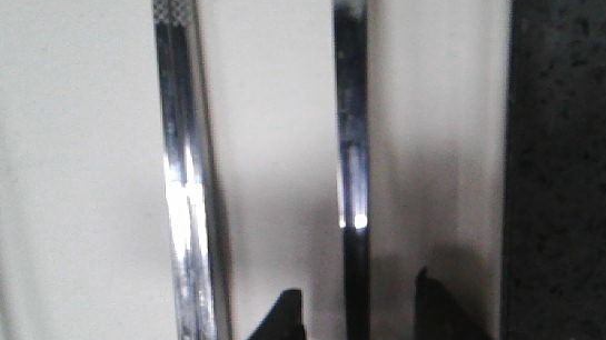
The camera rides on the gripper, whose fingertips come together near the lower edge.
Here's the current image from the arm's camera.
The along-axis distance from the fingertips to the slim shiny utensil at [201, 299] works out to 2.0 centimeters.
